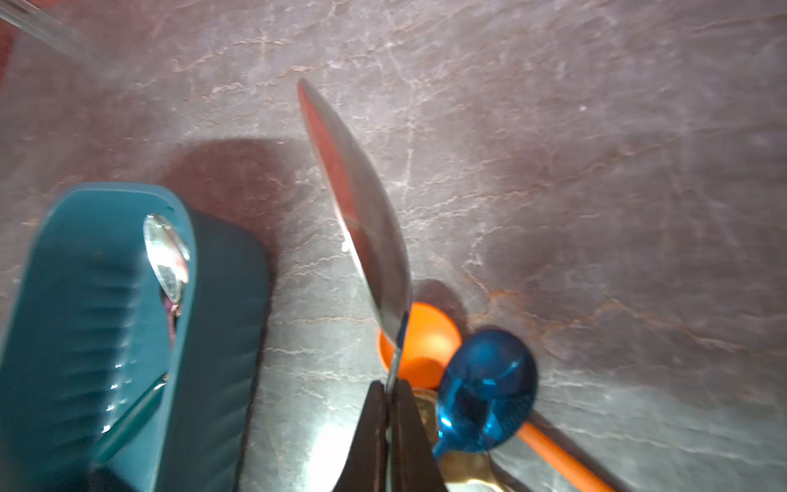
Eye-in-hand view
1. Is the width of the blue spoon at x=490, y=383 greater than 30 millimeters? (Y/N)
Y
2. With the gripper camera fixed, should the storage box at x=221, y=298 be shifted right or left to centre it horizontally?
Right
3. If the robot picked up the storage box at x=221, y=298, which way would it have to carry it in the image to reach the blue spoon at x=490, y=383, down or up?
Down
4. Horizontally in the image, is the blue spoon at x=490, y=383 on the left or the right of the storage box at x=221, y=298?
Right
5. Horizontal direction for moving the storage box at x=221, y=298 to the orange spoon at x=425, y=336? (left/right)
Right
